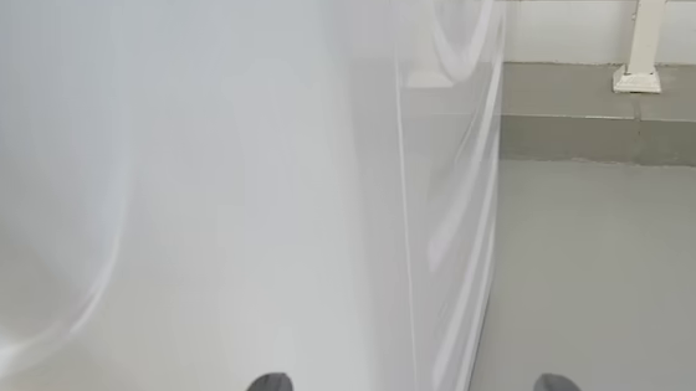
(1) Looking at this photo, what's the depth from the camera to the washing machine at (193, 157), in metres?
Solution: Depth: 0.21 metres.
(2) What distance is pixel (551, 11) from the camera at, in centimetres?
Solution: Roughly 113 centimetres.
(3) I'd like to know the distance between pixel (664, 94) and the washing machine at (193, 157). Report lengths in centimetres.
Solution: roughly 100 centimetres
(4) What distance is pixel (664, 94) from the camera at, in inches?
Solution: About 40 inches.
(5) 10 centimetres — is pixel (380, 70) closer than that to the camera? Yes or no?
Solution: no
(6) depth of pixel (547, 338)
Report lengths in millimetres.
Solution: Pixel (547, 338) sits about 651 millimetres away.
